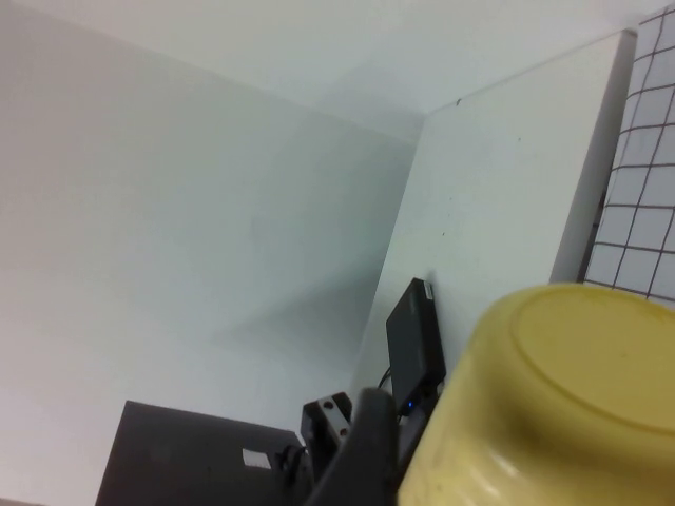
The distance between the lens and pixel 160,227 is 132 cm.
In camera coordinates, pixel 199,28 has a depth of 115 cm.
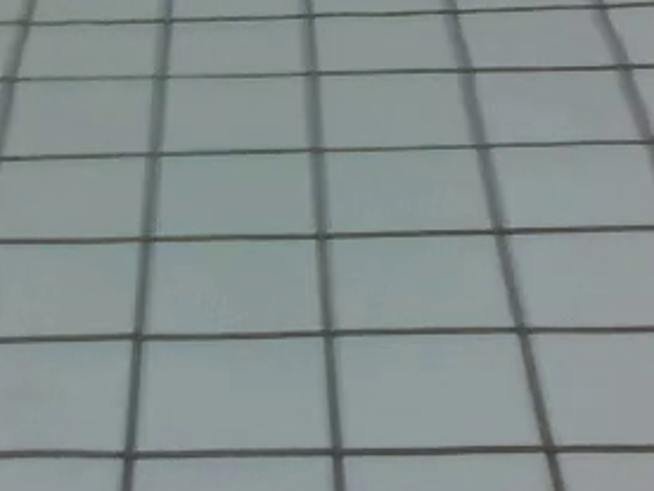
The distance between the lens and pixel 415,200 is 39 cm.
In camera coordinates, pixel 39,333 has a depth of 34 cm.
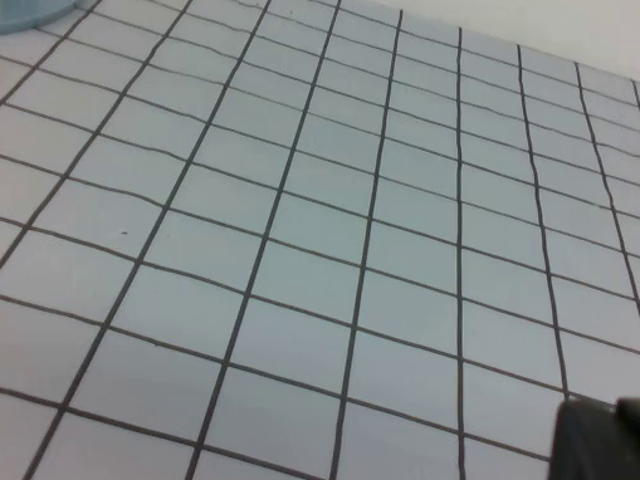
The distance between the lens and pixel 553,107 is 52 cm.
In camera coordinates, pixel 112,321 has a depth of 28 cm.
